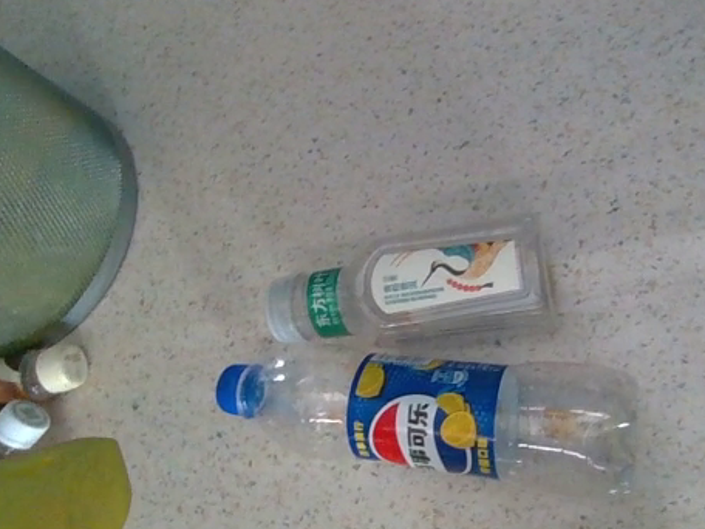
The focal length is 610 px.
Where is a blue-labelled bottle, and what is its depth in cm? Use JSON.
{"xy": [548, 426], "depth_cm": 31.1}
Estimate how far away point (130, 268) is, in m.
0.45
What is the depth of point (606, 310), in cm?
33.5
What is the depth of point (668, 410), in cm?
31.1
